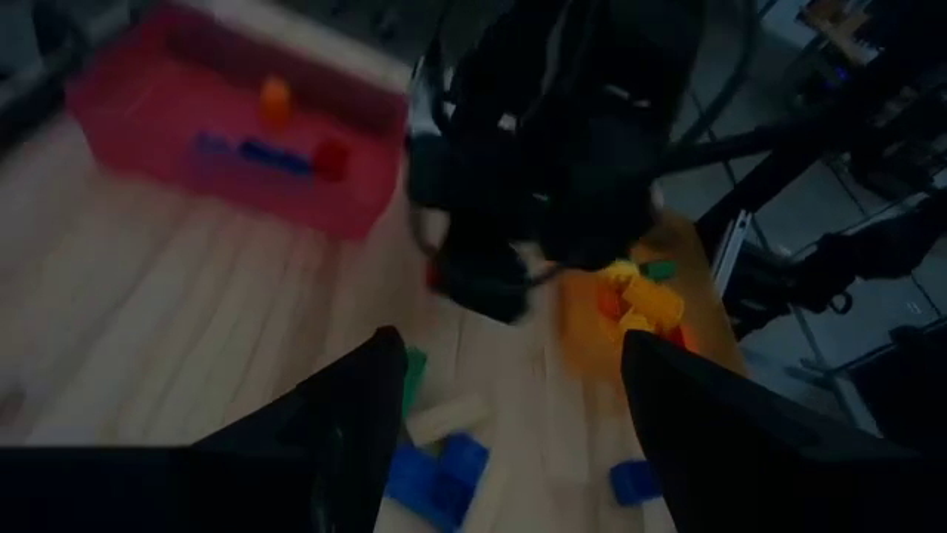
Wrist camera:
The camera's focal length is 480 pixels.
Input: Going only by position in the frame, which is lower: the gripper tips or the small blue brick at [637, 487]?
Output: the small blue brick at [637, 487]
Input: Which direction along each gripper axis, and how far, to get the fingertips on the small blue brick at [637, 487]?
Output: right by 12.4 cm / down by 25.3 cm / forward by 21.9 cm
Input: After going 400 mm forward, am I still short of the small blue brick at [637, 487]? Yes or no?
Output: no
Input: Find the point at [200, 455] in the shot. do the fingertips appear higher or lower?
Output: higher
